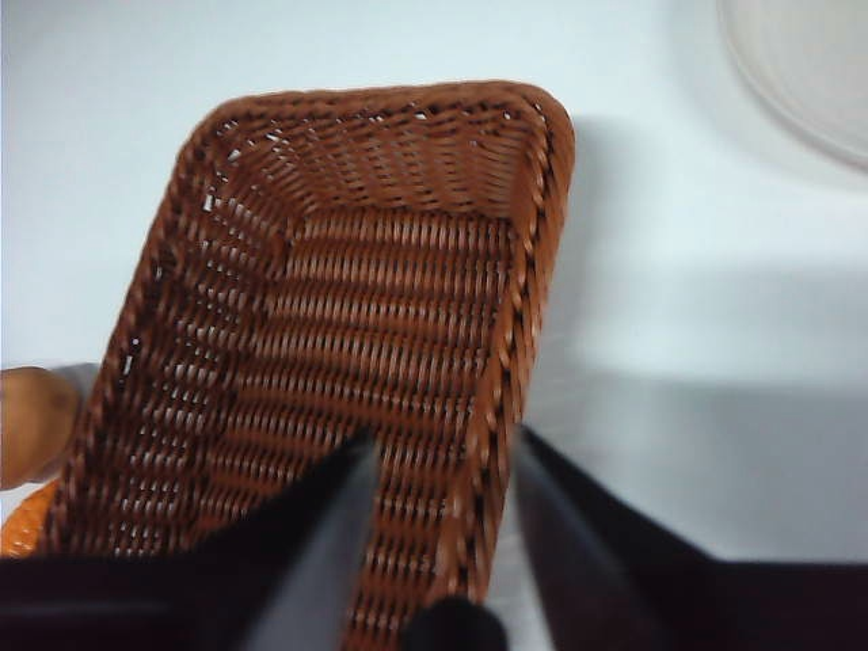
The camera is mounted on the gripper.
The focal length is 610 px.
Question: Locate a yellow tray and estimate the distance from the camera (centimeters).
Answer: Yellow tray not found.

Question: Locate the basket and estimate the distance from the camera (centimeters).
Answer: 339,285, 31 cm

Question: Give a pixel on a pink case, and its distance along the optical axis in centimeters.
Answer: No pink case in view.

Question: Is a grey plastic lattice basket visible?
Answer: No.

